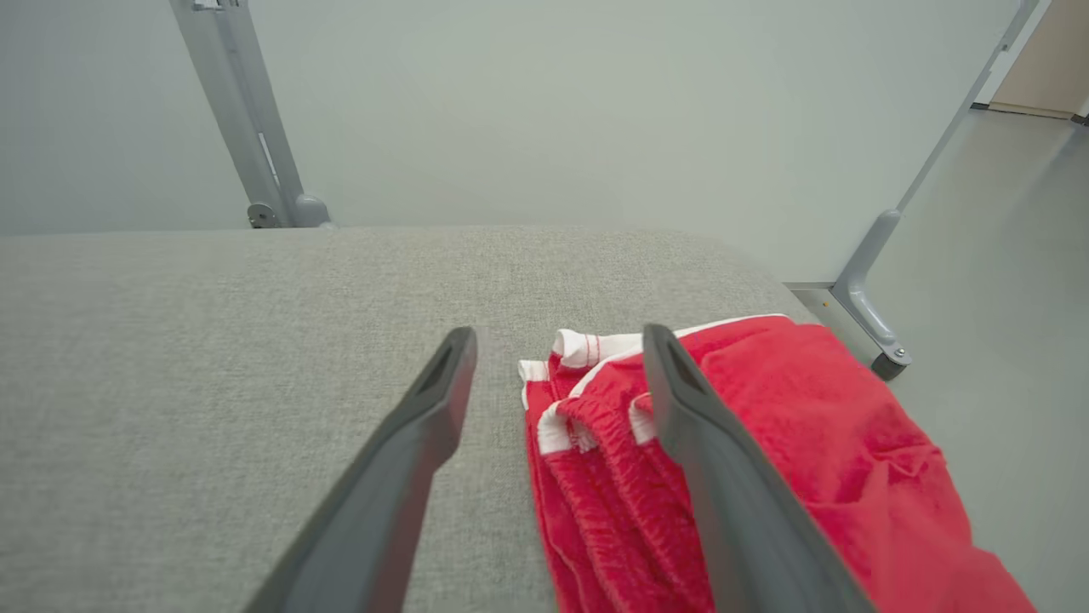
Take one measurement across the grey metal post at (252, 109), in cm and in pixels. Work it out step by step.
Physical size ≈ 7.8 cm
Edge pixels: (217, 122), (275, 101)
Size in the image = √((275 - 217)² + (122 - 101)²) = 62 px
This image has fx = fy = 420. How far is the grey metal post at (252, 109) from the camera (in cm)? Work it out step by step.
Distance = focal length · physical size / size in the image = 420 · 7.8 / 62 = 52.8 cm
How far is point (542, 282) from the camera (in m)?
0.273
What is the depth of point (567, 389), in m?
0.188
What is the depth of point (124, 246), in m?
0.280
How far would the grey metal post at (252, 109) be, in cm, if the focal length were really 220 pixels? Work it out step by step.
Distance = focal length · physical size / size in the image = 220 · 7.8 / 62 = 27.7 cm
